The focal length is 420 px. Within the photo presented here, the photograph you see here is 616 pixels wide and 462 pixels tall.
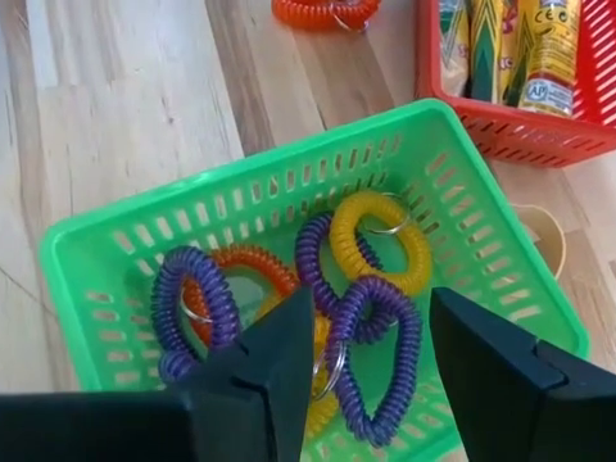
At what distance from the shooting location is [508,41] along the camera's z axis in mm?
205

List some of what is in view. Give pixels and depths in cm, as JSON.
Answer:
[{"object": "green basket", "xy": [95, 238], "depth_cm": 13.9}, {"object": "purple coils", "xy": [374, 336], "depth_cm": 16.8}]

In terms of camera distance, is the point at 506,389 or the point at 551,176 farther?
the point at 551,176

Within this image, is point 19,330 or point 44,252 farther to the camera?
point 19,330

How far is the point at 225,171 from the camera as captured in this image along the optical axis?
146 millimetres

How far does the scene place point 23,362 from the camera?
170 mm

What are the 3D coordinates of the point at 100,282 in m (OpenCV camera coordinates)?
(-0.070, 0.018, 0.147)

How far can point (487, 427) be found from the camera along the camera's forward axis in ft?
0.239

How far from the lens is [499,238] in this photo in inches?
6.18

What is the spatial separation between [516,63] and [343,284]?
14.6 centimetres

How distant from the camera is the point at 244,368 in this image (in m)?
0.064

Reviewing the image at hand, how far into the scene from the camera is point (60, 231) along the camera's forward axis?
5.20 inches

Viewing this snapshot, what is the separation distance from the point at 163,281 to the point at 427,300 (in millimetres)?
117

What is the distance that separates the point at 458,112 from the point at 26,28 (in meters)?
0.218

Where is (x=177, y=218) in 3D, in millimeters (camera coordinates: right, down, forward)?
(-46, -4, 151)

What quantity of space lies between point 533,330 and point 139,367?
14.6cm

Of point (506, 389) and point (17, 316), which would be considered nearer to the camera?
point (506, 389)

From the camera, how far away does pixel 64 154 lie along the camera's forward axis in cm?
20.0
